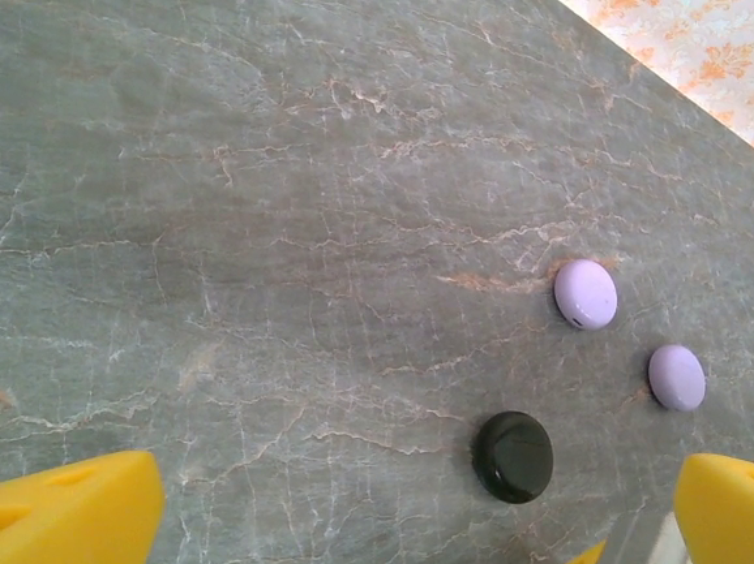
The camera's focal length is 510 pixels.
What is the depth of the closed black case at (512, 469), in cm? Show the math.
Physical span ≈ 4.8 cm
Opposite edges: (512, 410), (512, 503)
Span in pixels = 503 - 410 = 93 px
Distance = focal length × physical span / span in pixels = 510 × 4.8 / 93 = 26.3 cm
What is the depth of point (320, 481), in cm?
24.0
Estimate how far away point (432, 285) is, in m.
0.304
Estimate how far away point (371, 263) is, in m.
0.287
